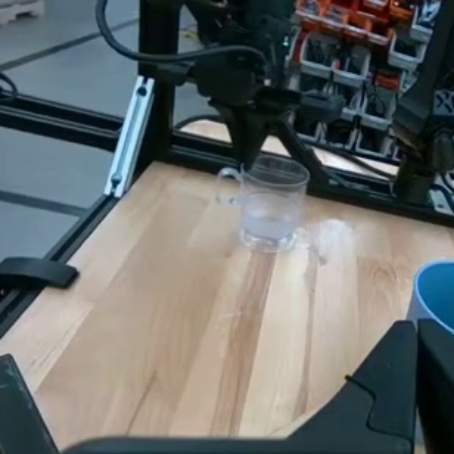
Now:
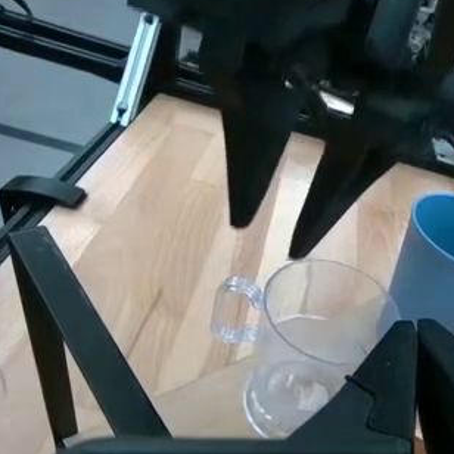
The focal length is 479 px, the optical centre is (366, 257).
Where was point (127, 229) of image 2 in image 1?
[120, 307]
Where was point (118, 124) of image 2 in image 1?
[112, 196]
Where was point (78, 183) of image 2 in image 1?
[70, 261]
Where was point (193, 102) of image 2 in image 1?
[188, 168]
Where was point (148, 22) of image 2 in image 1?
[141, 94]
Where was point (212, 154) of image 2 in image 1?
[208, 221]
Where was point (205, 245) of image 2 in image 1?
[201, 319]
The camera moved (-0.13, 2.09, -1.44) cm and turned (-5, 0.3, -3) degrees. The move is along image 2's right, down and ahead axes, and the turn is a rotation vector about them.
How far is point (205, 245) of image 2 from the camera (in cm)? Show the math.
In image 1: (201, 319)
Lens distortion: small
Without the rotation = (201, 319) rotated by (5, -0.3, 3) degrees = (197, 268)
Shift in y = 268 − 245 = 23 px
Pixels from centre = 268 − 257 = 11 px
Depth = (focal length × move down − pixels from centre × move ahead) ÷ shift = (479 × 2.09 − 11 × (-1.44)) ÷ 23 = (1001.11 − (-15.84)) ÷ 23 = 1016.95 ÷ 23 = 44.2 cm
